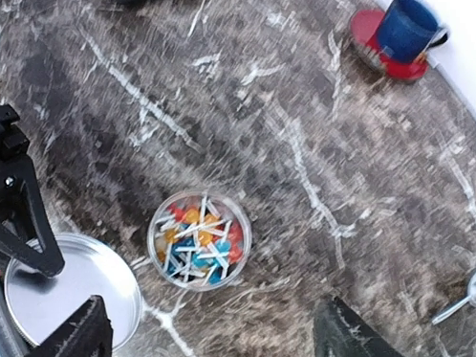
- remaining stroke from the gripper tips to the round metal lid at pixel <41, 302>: 1.6 in
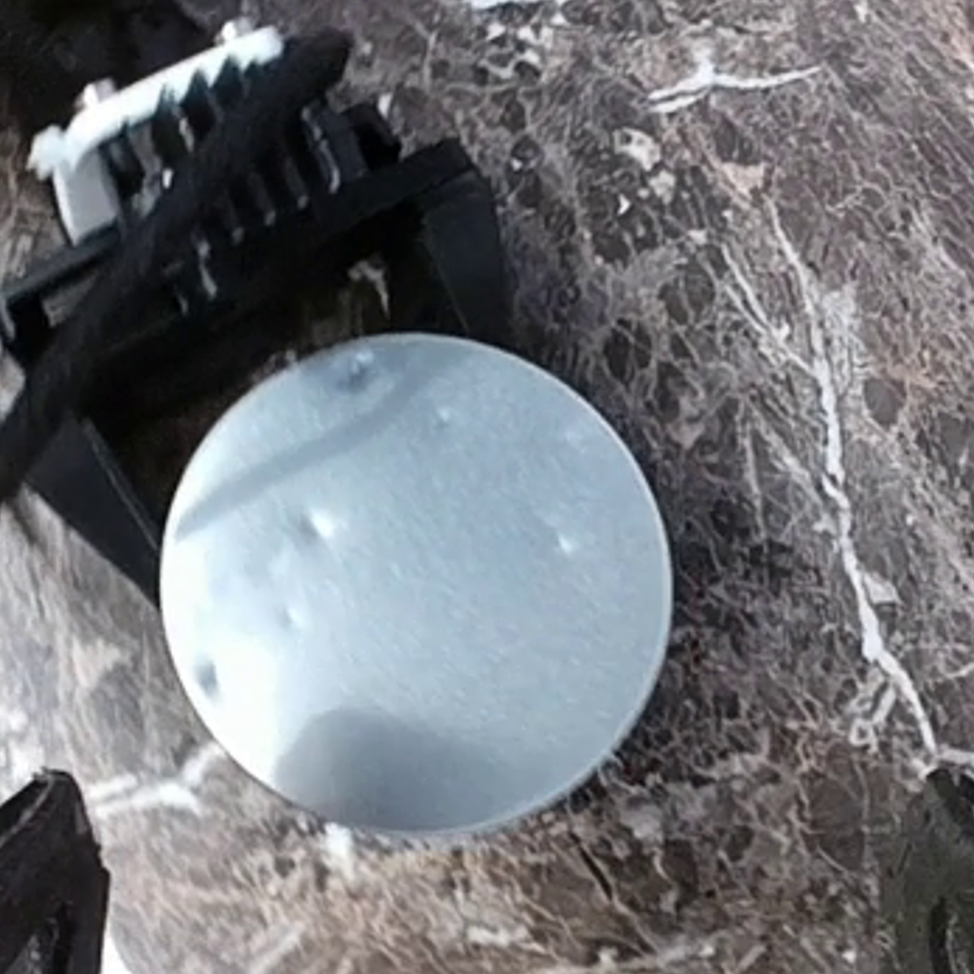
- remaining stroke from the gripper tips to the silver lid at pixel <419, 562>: 2.4 in
